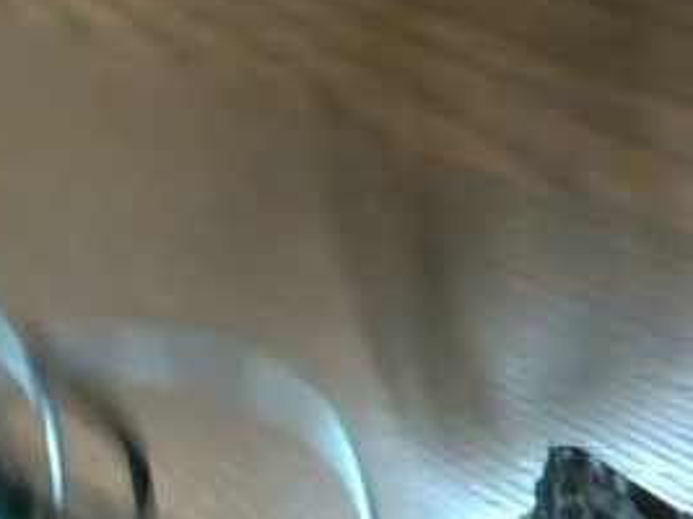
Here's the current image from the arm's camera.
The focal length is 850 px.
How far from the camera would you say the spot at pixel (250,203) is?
approx. 0.337 m
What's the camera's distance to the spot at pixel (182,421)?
approx. 0.367 m
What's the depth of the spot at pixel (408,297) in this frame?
approx. 0.295 m
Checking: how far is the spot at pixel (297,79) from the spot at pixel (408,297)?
approx. 0.094 m
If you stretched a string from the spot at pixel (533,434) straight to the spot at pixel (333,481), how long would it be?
approx. 0.083 m
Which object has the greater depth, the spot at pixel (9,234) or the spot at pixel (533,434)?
the spot at pixel (9,234)
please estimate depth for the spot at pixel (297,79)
approx. 0.320 m
